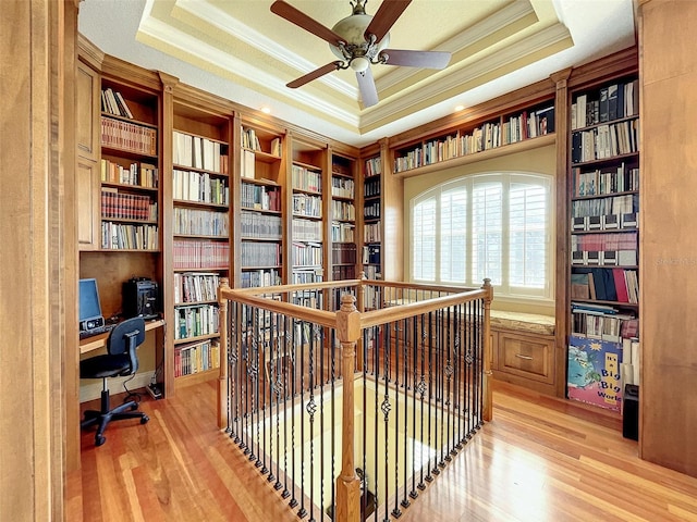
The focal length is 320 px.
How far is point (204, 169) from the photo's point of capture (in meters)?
3.22

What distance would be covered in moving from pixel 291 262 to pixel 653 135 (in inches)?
129

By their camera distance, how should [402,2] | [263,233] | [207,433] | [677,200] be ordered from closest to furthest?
[402,2] < [677,200] < [207,433] < [263,233]

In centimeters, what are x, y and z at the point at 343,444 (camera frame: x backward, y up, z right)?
(-142, -81, -2)

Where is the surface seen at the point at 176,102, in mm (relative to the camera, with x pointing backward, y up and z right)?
(-3008, 1490, -1613)

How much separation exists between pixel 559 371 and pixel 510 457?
3.91 ft

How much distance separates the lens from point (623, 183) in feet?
8.57

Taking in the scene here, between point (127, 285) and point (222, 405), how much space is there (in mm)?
1426

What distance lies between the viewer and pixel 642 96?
6.58 feet

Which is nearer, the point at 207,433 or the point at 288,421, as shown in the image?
the point at 207,433

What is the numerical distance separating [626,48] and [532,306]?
234 centimetres

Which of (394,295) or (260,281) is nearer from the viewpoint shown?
(260,281)

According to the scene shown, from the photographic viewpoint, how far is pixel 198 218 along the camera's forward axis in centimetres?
323

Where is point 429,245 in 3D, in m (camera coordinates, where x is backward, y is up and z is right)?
(-4.36, 0.22, 1.11)

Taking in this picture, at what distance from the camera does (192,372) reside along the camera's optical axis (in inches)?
124

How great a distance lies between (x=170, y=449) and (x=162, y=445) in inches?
3.7

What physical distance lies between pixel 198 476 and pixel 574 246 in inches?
132

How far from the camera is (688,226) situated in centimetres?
185

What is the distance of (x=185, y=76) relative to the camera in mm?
2842

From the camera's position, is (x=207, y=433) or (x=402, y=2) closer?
(x=402, y=2)

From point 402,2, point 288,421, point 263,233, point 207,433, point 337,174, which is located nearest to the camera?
point 402,2

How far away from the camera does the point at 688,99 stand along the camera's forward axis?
185 cm

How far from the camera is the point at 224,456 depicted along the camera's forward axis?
2062 millimetres
